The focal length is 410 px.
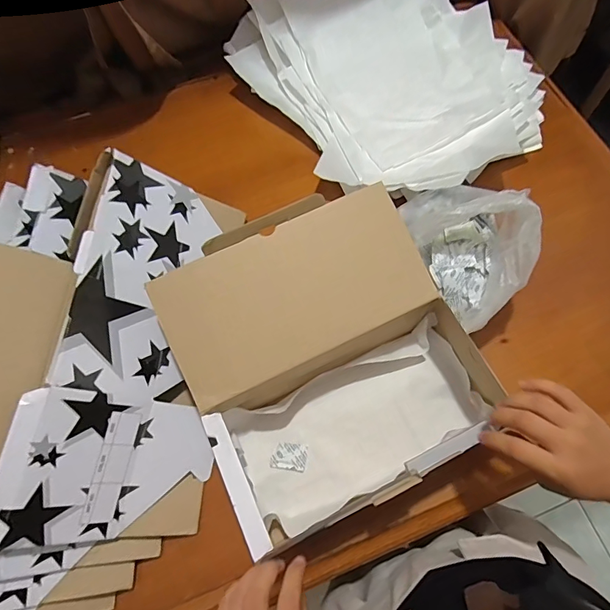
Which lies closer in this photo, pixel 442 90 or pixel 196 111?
pixel 442 90

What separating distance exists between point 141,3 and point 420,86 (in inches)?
17.35

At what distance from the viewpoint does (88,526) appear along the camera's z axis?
1.384 feet

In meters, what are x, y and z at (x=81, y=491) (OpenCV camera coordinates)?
(-0.217, 0.183, 0.418)

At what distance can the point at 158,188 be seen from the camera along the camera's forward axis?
0.53 metres

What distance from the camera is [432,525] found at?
451 mm

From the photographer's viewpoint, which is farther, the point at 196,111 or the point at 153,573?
the point at 196,111

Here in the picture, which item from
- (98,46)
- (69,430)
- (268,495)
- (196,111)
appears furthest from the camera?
(196,111)

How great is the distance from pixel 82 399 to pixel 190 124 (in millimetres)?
477

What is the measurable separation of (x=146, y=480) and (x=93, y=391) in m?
0.12

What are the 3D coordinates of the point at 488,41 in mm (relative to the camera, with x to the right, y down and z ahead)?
(289, -413, 626)

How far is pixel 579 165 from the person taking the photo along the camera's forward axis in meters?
0.60

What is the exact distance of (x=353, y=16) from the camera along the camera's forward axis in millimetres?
665

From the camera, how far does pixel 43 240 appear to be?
468 millimetres

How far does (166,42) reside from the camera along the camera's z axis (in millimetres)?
691

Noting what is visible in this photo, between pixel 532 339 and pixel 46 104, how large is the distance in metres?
0.93

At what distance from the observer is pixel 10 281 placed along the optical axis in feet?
1.42

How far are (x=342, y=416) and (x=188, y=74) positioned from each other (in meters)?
0.66

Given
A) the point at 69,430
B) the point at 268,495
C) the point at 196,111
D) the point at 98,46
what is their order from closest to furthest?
1. the point at 69,430
2. the point at 268,495
3. the point at 98,46
4. the point at 196,111

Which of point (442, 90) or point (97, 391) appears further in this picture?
point (442, 90)

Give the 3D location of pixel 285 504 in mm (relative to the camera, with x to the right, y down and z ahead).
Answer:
(-20, 224, 460)

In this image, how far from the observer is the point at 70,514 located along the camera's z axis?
0.41 meters

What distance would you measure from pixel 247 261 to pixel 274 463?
0.765 feet
